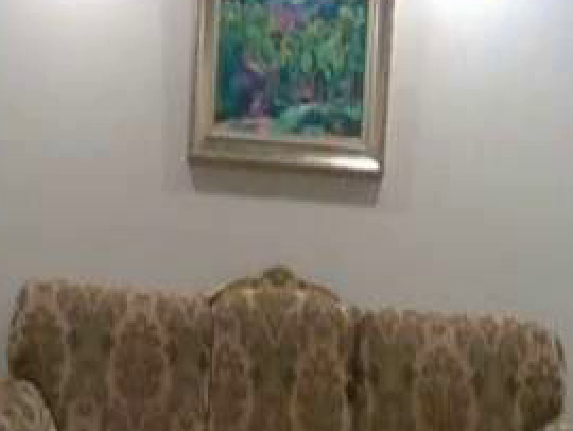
Pixel column 465, row 69 lies at roughly 3.1 m from the camera.
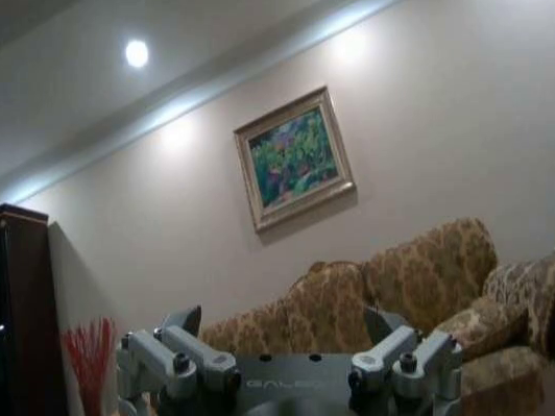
Pixel column 373, row 172 lies at roughly 2.6 m from the camera.
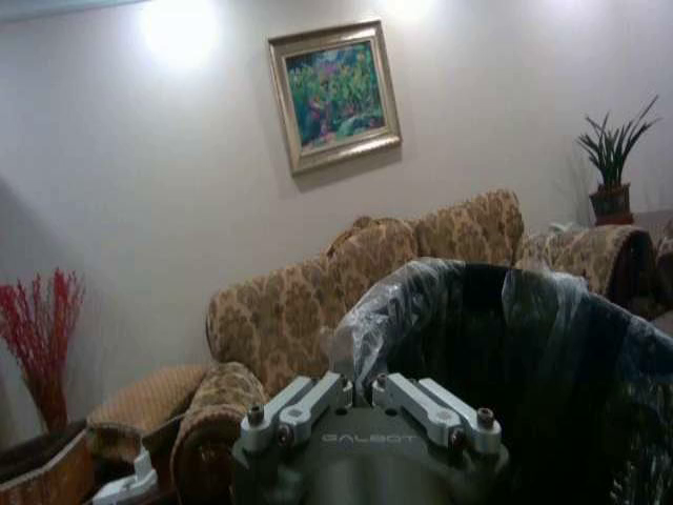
Pixel column 477, row 132 lies at roughly 2.6 m from the camera.
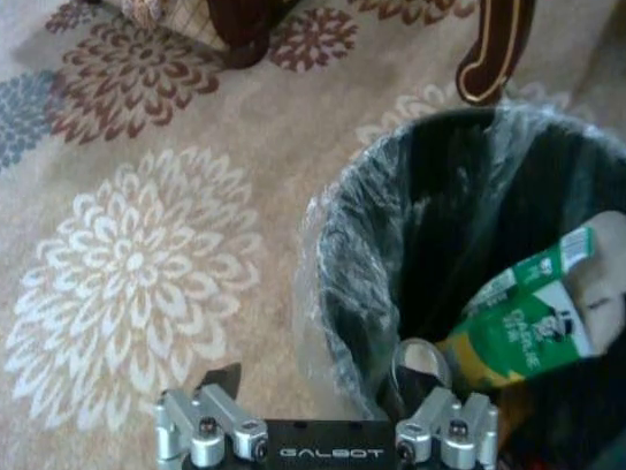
Pixel column 29, row 423 lies at roughly 0.5 m from the camera.
